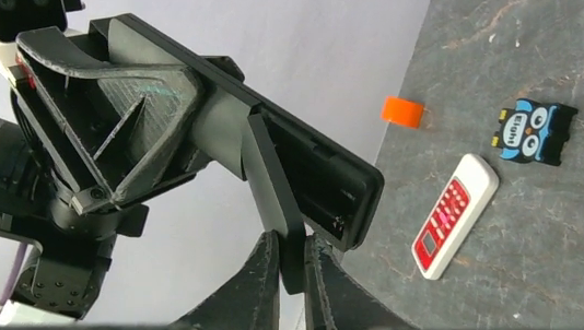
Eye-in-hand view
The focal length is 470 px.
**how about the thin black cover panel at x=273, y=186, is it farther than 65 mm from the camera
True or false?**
True.

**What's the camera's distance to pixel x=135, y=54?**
Pixel x=135, y=54 is at a depth of 215 mm.

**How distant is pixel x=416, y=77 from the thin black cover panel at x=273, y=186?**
A string stretched from the thin black cover panel at x=273, y=186 to pixel x=416, y=77 would measure 549 mm.

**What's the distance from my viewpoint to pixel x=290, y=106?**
Pixel x=290, y=106 lies at roughly 758 mm from the camera.

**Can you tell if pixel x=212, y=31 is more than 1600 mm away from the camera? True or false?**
False.

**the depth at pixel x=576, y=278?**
In camera coordinates, pixel x=576, y=278 has a depth of 331 mm.

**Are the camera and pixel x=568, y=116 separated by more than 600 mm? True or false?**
False.

